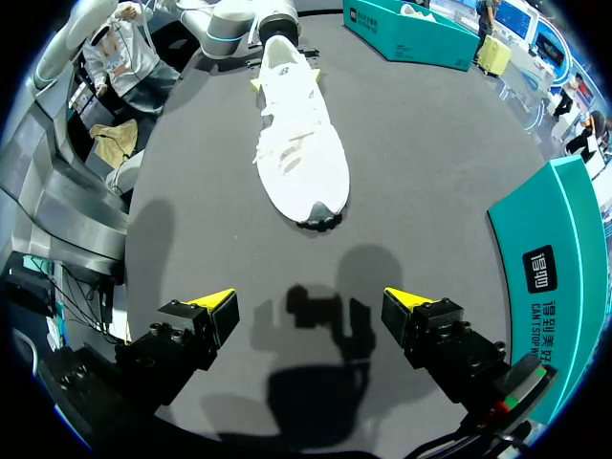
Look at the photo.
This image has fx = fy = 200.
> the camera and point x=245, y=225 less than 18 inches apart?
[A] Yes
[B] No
[A] Yes
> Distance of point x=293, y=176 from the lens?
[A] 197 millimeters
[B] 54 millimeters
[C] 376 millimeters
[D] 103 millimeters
[A] 197 millimeters
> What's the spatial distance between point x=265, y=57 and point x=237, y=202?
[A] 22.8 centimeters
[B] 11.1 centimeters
[A] 22.8 centimeters
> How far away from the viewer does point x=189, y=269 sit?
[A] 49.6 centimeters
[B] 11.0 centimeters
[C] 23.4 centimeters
[C] 23.4 centimeters
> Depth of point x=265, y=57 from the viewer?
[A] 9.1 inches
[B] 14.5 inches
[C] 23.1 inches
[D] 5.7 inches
[A] 9.1 inches
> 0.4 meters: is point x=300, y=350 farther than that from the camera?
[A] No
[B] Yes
[A] No
